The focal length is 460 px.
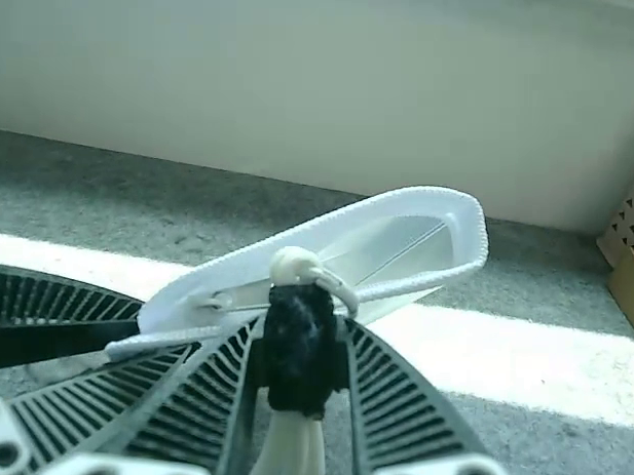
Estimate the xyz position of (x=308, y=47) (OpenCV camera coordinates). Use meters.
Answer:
(-0.008, -0.180, 0.440)

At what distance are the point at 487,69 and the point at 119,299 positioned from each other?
405 millimetres

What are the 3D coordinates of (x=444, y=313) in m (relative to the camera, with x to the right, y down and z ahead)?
(0.110, 0.066, 0.397)

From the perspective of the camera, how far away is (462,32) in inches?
16.62

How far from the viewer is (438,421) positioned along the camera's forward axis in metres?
0.084

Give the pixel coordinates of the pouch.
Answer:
(385, 249)

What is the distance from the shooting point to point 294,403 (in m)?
0.114

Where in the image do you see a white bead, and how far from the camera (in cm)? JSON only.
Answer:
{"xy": [295, 265], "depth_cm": 13.4}

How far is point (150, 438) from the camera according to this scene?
0.078 metres

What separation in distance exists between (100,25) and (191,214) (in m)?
0.195

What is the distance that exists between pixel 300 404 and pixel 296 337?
1.6cm

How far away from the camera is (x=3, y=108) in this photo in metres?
0.501

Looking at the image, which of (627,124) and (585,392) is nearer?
(585,392)

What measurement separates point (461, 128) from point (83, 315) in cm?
42.2

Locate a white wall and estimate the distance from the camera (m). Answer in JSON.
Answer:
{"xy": [299, 75], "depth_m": 0.458}

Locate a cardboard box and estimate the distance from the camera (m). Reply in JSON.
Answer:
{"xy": [629, 263], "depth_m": 0.439}

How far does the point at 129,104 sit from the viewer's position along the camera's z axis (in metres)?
0.489

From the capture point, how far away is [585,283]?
464 mm

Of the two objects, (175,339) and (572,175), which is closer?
(175,339)

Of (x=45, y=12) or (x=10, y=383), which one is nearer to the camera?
(x=10, y=383)

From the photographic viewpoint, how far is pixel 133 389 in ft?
0.443
